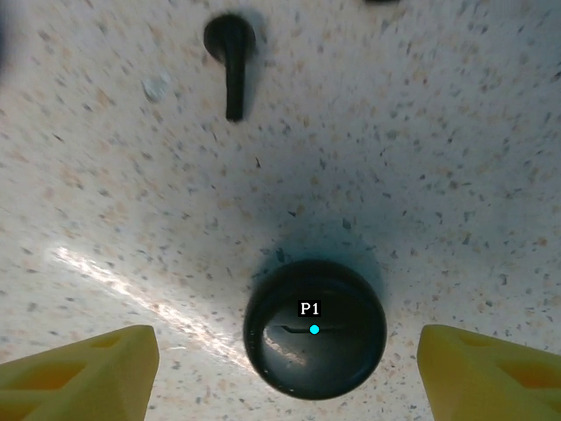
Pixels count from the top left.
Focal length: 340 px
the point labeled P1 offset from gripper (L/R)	0.9 cm to the right
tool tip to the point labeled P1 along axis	1.6 cm
